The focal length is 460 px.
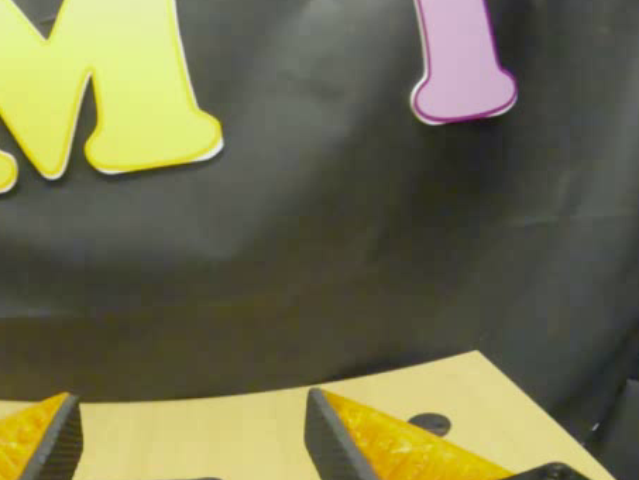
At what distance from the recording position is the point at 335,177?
1.613 feet

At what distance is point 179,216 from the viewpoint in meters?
0.462

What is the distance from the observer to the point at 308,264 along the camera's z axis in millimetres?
520

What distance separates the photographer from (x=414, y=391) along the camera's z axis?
578 millimetres

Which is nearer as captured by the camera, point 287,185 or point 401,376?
point 287,185

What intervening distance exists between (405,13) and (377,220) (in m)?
0.277

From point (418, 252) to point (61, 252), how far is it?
1.408 ft

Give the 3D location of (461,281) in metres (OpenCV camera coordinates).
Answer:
(0.201, 0.065, 0.609)

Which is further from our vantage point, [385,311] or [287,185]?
[385,311]

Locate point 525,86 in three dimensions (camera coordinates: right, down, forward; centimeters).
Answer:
(30.2, -22.6, 55.5)

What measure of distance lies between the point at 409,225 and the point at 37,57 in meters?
0.484

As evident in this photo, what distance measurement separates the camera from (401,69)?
47.8cm

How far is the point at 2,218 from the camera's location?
1.375 ft

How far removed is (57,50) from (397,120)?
0.387 m

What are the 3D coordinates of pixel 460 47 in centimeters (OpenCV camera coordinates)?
(18.7, -25.4, 49.1)

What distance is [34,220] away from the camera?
0.428 metres

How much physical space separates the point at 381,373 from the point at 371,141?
364 millimetres

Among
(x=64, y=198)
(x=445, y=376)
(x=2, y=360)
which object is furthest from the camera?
(x=445, y=376)

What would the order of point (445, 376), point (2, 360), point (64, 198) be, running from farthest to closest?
point (445, 376), point (2, 360), point (64, 198)

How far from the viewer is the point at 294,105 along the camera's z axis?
460 mm

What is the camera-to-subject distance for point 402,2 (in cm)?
46.0

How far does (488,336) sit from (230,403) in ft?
1.298
